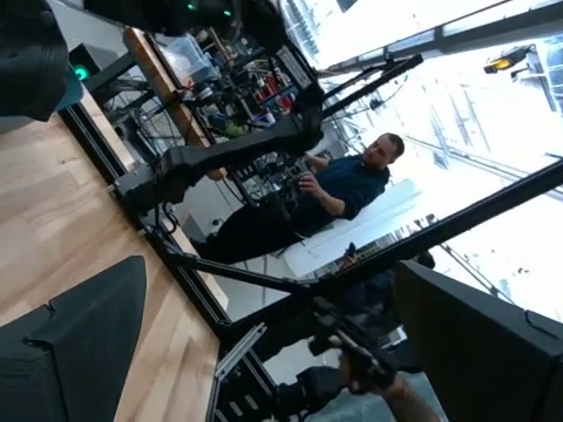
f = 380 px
1. Give me the range from the camera to the spot at pixel (2, 147). (Unit: cm) Roughly is fine.
Estimated at 53 centimetres.
2. Give me the range from the camera to the spot at pixel (147, 308). (Unit: cm) Roughly is fine.
Estimated at 68 centimetres.
3. Give me the range from the camera to the spot at pixel (177, 155). (Unit: cm) Roughly is fine.
Estimated at 75 centimetres.
4. Give me the range from the camera to the spot at pixel (43, 253). (Unit: cm) Roughly is fine.
Estimated at 51 centimetres.
5. Give me the range from the camera to the spot at pixel (520, 170). (Unit: cm) Roughly is fine.
Estimated at 408 centimetres.
